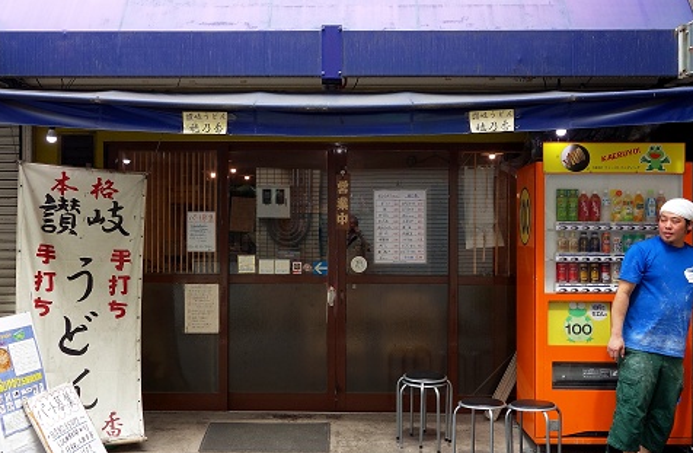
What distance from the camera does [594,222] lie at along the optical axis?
7469mm

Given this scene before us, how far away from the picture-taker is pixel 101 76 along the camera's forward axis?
721 cm

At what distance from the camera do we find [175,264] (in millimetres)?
9034

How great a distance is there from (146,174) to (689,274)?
4807 millimetres

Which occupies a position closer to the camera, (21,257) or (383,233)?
(21,257)

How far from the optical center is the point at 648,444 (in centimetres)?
684

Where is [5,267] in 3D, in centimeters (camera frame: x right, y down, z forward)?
(-344, 41, 858)

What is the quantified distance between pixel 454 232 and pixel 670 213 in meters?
2.69

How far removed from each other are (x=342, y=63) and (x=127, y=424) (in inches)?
147

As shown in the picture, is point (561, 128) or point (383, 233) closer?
point (561, 128)

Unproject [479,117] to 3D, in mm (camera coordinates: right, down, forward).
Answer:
(1095, -897, 6938)

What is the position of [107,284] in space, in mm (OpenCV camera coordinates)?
(-2171, 529, 7699)

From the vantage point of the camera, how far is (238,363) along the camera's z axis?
9.01m

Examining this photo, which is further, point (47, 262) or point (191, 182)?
point (191, 182)

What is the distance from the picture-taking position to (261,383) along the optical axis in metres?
9.01

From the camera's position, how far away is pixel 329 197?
9.02m

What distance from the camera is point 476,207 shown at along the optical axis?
29.6ft

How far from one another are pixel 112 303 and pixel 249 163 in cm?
222

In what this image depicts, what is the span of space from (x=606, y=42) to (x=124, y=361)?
5075 mm

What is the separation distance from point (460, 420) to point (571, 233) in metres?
2.44

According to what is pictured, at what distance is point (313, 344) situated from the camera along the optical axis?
29.5ft
